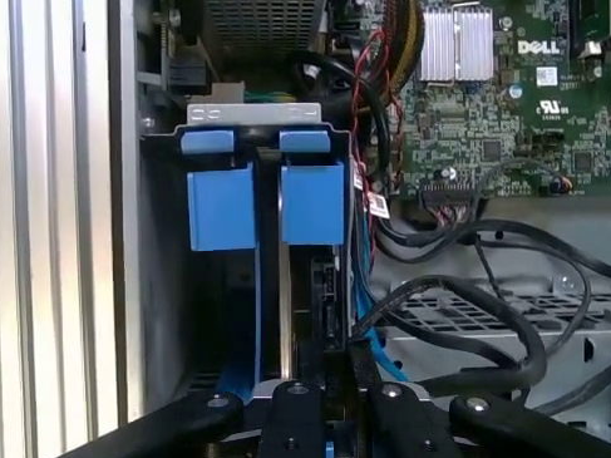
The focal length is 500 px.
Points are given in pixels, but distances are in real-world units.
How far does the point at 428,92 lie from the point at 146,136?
19.9cm

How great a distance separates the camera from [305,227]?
0.540 feet

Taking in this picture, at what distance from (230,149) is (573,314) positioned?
20.5 cm

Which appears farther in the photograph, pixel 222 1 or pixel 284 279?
pixel 222 1

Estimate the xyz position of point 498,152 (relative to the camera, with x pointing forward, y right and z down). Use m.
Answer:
(0.307, 0.119, -0.047)

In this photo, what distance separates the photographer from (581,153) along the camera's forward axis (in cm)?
31.1

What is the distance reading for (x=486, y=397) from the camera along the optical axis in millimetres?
105

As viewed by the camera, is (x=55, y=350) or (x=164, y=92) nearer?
(x=164, y=92)

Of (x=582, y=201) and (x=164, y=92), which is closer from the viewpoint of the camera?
(x=164, y=92)

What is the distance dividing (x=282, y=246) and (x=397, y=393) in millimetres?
74

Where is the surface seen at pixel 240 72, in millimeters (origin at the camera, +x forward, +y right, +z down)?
(291, -39, -93)

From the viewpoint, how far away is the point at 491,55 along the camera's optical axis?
29.6 cm

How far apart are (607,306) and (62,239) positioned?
1.061 feet

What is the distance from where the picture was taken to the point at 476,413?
0.099 meters

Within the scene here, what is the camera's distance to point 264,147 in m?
0.171

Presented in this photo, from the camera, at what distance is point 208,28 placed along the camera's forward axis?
0.680 ft

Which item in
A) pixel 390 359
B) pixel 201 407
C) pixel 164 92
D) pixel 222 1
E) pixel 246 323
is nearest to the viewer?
pixel 201 407

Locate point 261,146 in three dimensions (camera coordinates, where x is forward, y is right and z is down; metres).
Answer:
(0.171, -0.015, -0.029)

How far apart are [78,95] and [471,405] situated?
0.296 m

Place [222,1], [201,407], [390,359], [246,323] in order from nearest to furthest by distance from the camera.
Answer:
[201,407] < [222,1] < [390,359] < [246,323]

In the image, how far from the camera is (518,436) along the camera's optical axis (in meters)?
0.091

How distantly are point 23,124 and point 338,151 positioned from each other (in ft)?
0.772

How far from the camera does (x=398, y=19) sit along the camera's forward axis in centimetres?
23.1
